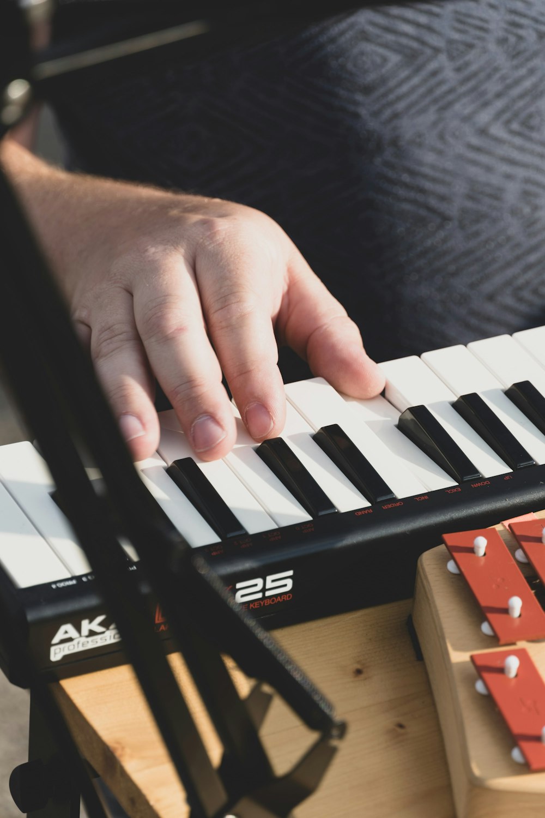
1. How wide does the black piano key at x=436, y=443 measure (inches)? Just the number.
0.4
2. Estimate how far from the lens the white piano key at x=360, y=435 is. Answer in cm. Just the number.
45.5
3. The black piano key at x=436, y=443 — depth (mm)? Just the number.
448
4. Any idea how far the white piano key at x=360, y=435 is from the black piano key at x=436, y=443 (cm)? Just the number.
2.8
